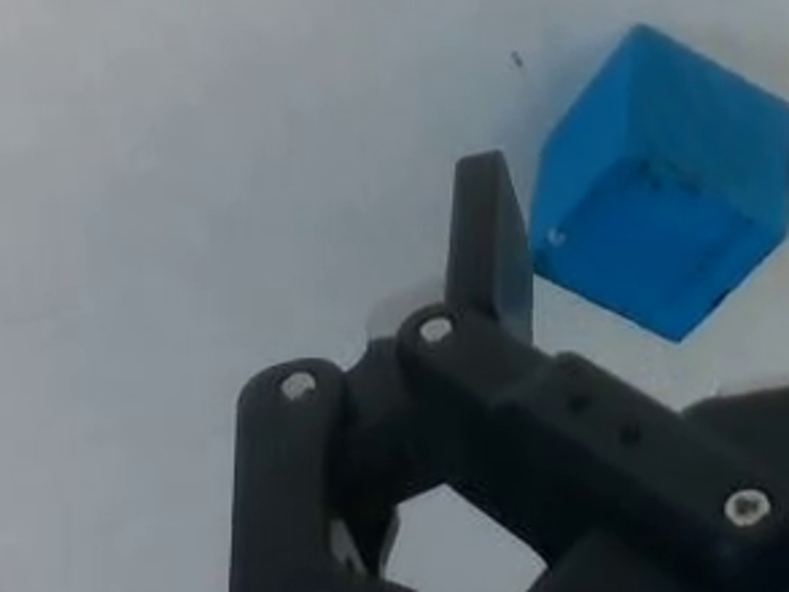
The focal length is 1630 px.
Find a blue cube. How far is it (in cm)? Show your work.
Position in the image: (663, 181)
Edge pixels: (603, 305), (729, 70)
Size in the image = sqrt((729 - 603)^2 + (305 - 70)^2) = 267 px
Actual size: about 6.9 cm
Depth = focal length * actual size / size in the image = 1630 * 6.9 / 267 = 42.1 cm
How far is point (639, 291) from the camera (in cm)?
41.7
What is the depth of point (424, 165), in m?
0.459
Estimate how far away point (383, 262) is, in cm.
48.9
